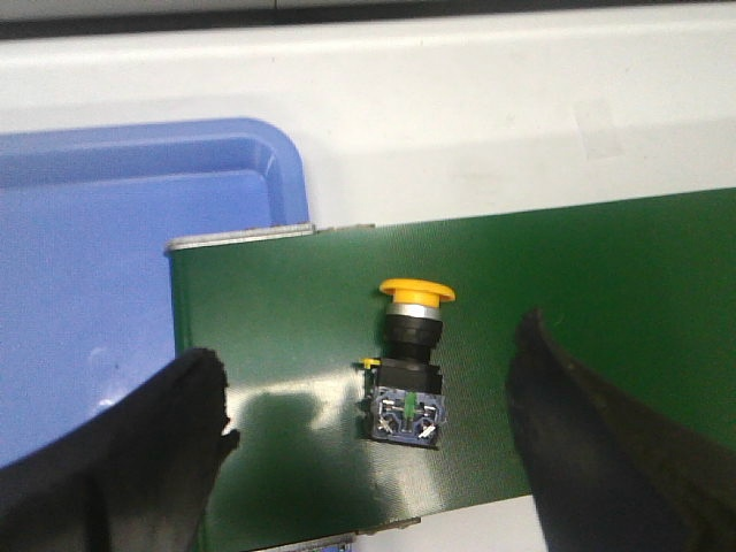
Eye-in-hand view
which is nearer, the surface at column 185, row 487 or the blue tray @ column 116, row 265 The surface at column 185, row 487 is closer.
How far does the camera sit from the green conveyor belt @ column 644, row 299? 32.0 cm.
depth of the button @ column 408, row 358 The depth is 27.1 cm.
